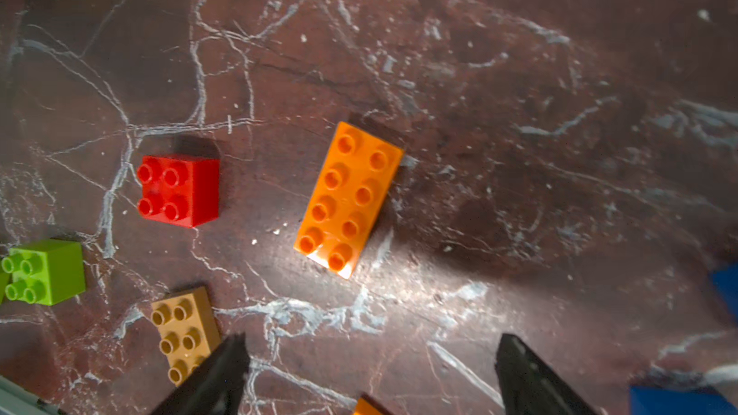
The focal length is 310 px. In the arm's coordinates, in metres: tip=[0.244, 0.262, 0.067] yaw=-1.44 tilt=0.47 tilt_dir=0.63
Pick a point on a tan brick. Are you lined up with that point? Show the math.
Tan brick: at (183, 332)
Where the gripper would land: (400, 279)
Offset right in the image ~ -0.122 m
Offset up in the image ~ -0.038 m
Image right, in the arm's axes = (cos(yaw), sin(yaw)) = (cos(-1.44), sin(-1.44)) = (0.130, -0.991)
Image up, in the arm's axes = (-sin(yaw), cos(yaw)) = (0.991, 0.130)
Move = offset right * image right + offset up * image up = -0.122 * (0.130, -0.991) + (-0.038) * (0.991, 0.130) = (-0.054, 0.116) m
Goal = tip + move = (0.244, 0.262) + (-0.054, 0.116) = (0.190, 0.378) m
Distance to move = sqrt((-0.054)**2 + 0.116**2) = 0.128 m
Lined up (within 0.02 m)? 0.128 >= 0.02, so no
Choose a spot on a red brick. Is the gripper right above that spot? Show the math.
Red brick: at (177, 191)
Where the gripper would land: (400, 279)
Offset right in the image ~ -0.110 m
Offset up in the image ~ 0.039 m
Image right, in the arm's axes = (cos(yaw), sin(yaw)) = (cos(-1.44), sin(-1.44)) = (0.130, -0.991)
Image up, in the arm's axes = (-sin(yaw), cos(yaw)) = (0.991, 0.130)
Move = offset right * image right + offset up * image up = -0.110 * (0.130, -0.991) + 0.039 * (0.991, 0.130) = (0.024, 0.114) m
Goal = tip + move = (0.244, 0.262) + (0.024, 0.114) = (0.268, 0.376) m
Distance to move = sqrt(0.024**2 + 0.114**2) = 0.116 m
Lined up (within 0.02 m)? 0.116 >= 0.02, so no
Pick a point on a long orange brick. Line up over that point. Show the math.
Long orange brick: at (347, 200)
Where the gripper would land: (400, 279)
Offset right in the image ~ -0.023 m
Offset up in the image ~ 0.037 m
Image right, in the arm's axes = (cos(yaw), sin(yaw)) = (cos(-1.44), sin(-1.44)) = (0.130, -0.991)
Image up, in the arm's axes = (-sin(yaw), cos(yaw)) = (0.991, 0.130)
Move = offset right * image right + offset up * image up = -0.023 * (0.130, -0.991) + 0.037 * (0.991, 0.130) = (0.034, 0.028) m
Goal = tip + move = (0.244, 0.262) + (0.034, 0.028) = (0.278, 0.290) m
Distance to move = sqrt(0.034**2 + 0.028**2) = 0.044 m
Already lined up (within 0.02 m)? 0.044 >= 0.02, so no
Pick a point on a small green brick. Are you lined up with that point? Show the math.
Small green brick: at (43, 271)
Where the gripper would land: (400, 279)
Offset right in the image ~ -0.213 m
Offset up in the image ~ -0.010 m (measured in the arm's xy plane; from this camera angle, the point appears above the landing spot)
Image right, in the arm's axes = (cos(yaw), sin(yaw)) = (cos(-1.44), sin(-1.44)) = (0.130, -0.991)
Image up, in the arm's axes = (-sin(yaw), cos(yaw)) = (0.991, 0.130)
Move = offset right * image right + offset up * image up = -0.213 * (0.130, -0.991) + (-0.010) * (0.991, 0.130) = (-0.038, 0.210) m
Goal = tip + move = (0.244, 0.262) + (-0.038, 0.210) = (0.206, 0.472) m
Distance to move = sqrt((-0.038)**2 + 0.210**2) = 0.213 m
Lined up (within 0.02 m)? 0.213 >= 0.02, so no
